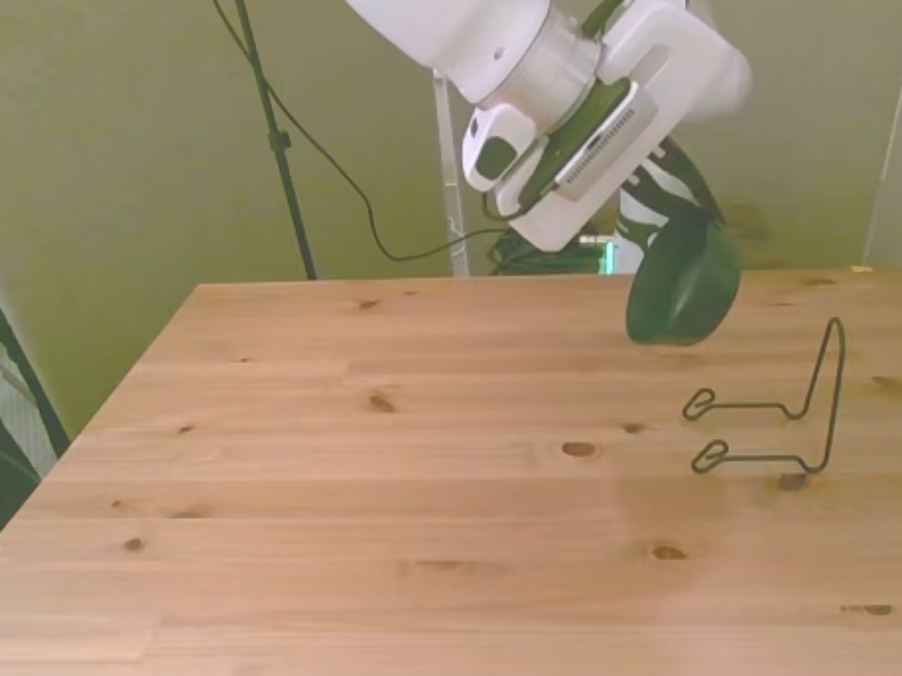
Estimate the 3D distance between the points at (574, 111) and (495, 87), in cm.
6.1
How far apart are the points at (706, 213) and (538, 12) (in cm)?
20.8
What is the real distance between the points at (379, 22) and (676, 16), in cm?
19.2
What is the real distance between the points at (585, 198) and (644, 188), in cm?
4.7
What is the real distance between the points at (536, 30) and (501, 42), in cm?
2.7
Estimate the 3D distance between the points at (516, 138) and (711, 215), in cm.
17.7
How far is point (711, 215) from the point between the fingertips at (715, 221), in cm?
1.8
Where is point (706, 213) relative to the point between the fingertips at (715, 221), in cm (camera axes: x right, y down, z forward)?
-1.2, -0.3, -1.9
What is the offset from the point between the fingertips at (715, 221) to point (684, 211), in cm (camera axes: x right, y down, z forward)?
-3.0, -0.4, -2.2
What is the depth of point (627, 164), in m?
0.567
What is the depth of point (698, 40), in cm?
52.0
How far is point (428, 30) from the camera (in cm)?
47.1
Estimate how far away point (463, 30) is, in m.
0.473
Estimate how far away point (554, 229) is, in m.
0.590
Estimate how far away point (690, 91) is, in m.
0.540
